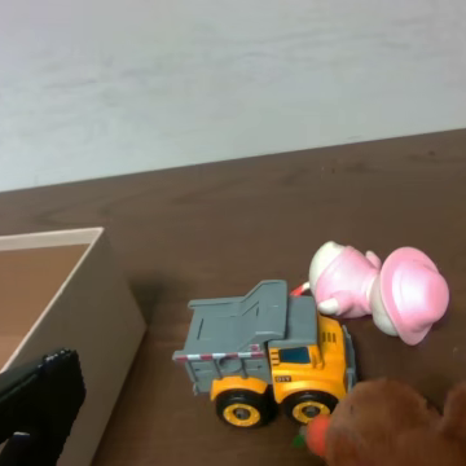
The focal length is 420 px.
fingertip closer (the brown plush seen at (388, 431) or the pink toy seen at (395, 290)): The brown plush
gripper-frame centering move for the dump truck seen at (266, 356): Left: 0.5 centimetres, then down: 8.8 centimetres
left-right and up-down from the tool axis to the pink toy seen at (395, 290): Right: 7.8 centimetres, then down: 7.8 centimetres
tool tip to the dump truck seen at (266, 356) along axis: 11.1 centimetres
